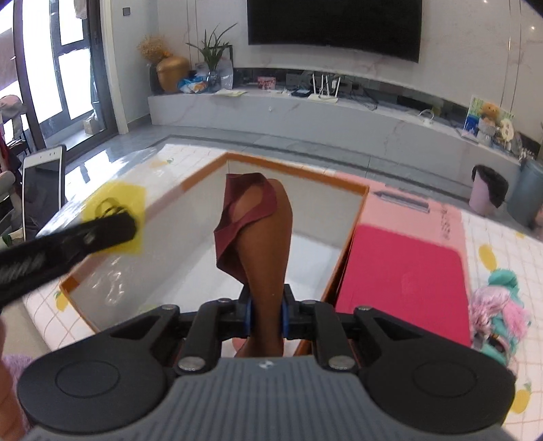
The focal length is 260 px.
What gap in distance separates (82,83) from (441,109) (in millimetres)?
3452

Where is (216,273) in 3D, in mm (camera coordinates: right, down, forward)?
(-73, 71, 334)

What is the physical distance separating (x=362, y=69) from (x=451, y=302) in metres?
1.785

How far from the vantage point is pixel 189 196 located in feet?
1.040

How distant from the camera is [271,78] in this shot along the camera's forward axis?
1794 millimetres

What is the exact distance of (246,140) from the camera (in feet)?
5.859

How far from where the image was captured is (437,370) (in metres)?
0.050

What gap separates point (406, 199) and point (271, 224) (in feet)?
1.490

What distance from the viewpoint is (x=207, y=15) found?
62.42 inches

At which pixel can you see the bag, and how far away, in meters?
[111,268], 0.228 meters

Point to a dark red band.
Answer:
(264,205)

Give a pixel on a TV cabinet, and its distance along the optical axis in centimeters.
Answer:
(306,115), 162.1 centimeters

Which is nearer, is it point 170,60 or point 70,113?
point 170,60

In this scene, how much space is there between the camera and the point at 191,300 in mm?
297

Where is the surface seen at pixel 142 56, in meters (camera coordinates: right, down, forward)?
(-1.249, -1.621, 1.899)

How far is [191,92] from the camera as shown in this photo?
1.895 m

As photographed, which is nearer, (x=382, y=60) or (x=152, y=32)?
(x=382, y=60)

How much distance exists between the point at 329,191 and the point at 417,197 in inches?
10.77

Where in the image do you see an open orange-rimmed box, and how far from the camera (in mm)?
[322, 226], 371 mm

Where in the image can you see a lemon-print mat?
(503, 248)

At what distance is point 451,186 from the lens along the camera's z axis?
1.343m

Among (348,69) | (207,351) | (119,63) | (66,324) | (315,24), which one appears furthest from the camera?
(119,63)

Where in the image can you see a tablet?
(41,190)
